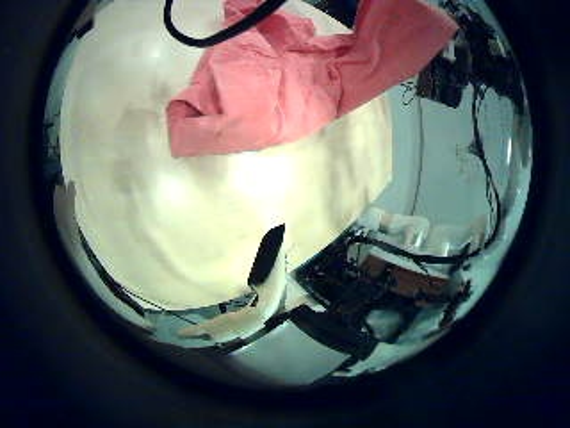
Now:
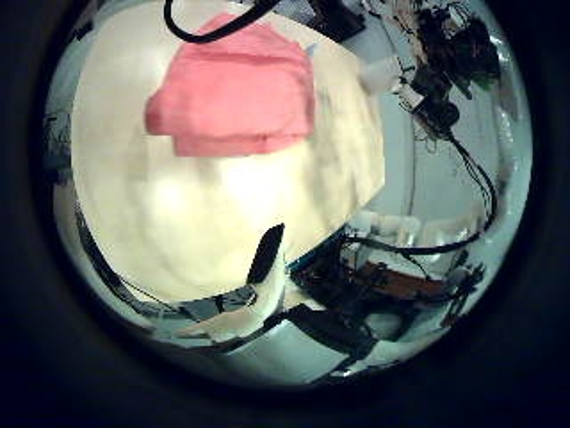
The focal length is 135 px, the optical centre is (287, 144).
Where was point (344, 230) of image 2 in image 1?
[352, 229]
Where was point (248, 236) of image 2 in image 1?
[249, 239]
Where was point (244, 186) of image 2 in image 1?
[245, 187]
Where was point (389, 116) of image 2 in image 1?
[398, 110]
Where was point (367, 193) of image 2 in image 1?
[375, 190]
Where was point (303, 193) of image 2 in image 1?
[310, 193]
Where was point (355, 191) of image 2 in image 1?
[362, 189]
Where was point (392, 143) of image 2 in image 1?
[400, 138]
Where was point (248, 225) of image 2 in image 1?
[249, 228]
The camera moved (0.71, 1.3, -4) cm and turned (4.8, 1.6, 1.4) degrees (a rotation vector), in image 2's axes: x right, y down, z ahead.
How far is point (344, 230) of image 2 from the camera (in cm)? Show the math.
In image 1: (352, 229)
Lens distortion: too large to triangulate
Estimated depth ~ 52.5 cm
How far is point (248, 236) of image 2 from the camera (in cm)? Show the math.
In image 1: (249, 239)
Lens distortion: too large to triangulate
Estimated depth ~ 25.3 cm
